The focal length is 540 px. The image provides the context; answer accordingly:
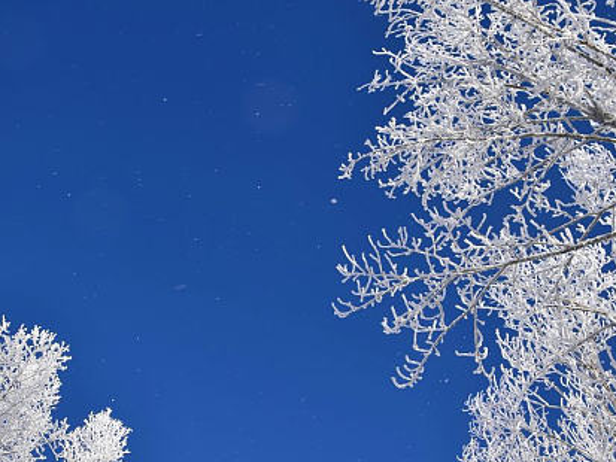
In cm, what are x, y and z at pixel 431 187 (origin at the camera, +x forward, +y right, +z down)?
(382, 80, -29)

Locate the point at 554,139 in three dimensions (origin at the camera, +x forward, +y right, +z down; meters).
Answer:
(3.42, 1.39, -0.52)

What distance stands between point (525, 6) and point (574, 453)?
494 cm

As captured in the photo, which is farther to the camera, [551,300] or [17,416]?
[17,416]

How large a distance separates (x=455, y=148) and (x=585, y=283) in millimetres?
2679

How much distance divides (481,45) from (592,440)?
183 inches

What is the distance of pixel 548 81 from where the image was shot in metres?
3.32

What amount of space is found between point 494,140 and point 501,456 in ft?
14.6

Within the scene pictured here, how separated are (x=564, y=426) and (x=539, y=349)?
1.21m

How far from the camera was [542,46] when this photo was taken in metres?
3.17

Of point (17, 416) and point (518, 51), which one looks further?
point (17, 416)

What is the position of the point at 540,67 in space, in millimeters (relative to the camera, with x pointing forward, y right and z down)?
(3364, 1289, -922)

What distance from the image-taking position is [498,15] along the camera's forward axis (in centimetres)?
342

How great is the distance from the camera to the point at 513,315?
5.92 meters

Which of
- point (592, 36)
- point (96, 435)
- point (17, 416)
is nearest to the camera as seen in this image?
point (592, 36)

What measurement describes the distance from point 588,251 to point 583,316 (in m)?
0.99

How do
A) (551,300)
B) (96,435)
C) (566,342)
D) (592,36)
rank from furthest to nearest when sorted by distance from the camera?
(96,435) → (566,342) → (551,300) → (592,36)

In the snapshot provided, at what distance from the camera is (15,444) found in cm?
716

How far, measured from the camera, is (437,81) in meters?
3.68

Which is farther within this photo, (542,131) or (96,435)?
(96,435)

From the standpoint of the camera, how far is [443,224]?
3423 mm

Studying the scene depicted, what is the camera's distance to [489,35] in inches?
135

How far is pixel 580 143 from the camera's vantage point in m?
3.32
